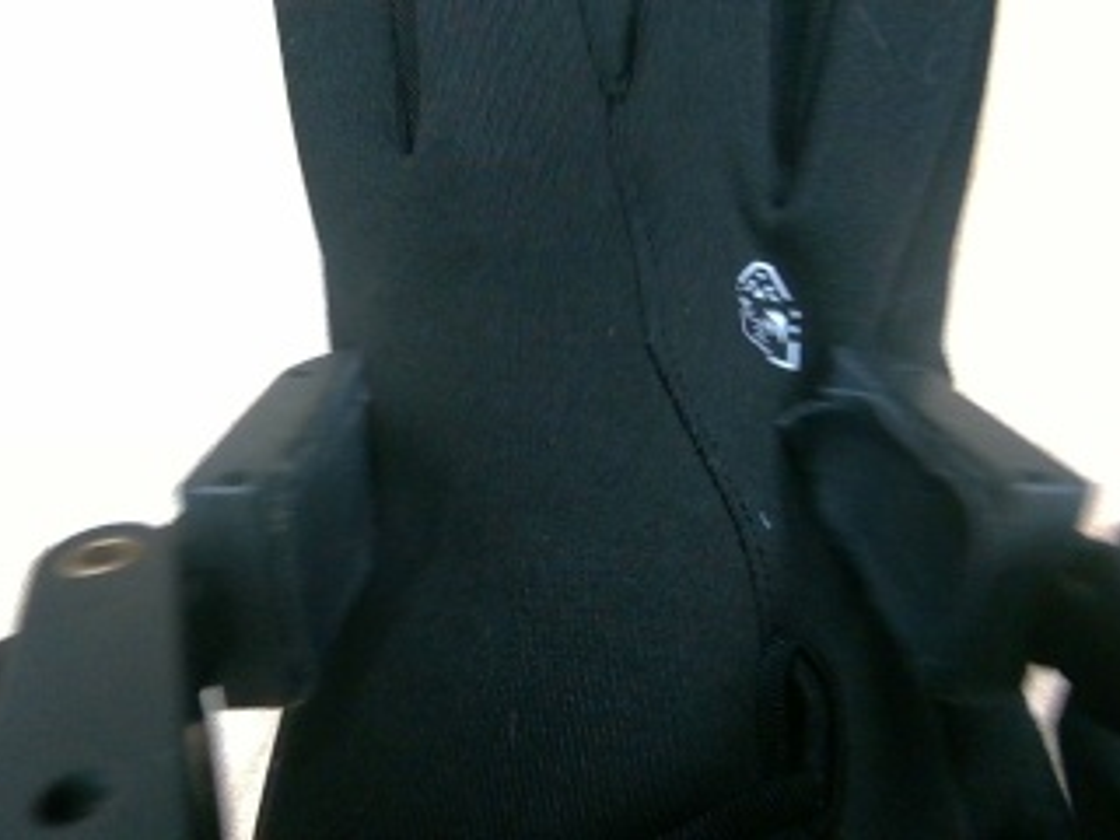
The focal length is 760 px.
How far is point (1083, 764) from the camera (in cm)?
6.9
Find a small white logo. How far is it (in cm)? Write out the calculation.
Pixel: (771, 316)
Endpoints: (742, 266), (797, 368)
Apparent size = sqrt((797 - 742)**2 + (368 - 266)**2) = 116 px
Physical size ~ 1.7 cm
Distance from the camera = focal length * physical size / apparent size = 760 * 1.7 / 116 = 11.1 cm
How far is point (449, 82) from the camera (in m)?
0.112
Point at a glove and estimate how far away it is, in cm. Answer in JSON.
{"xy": [575, 435], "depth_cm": 10.4}
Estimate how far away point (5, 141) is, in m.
0.127
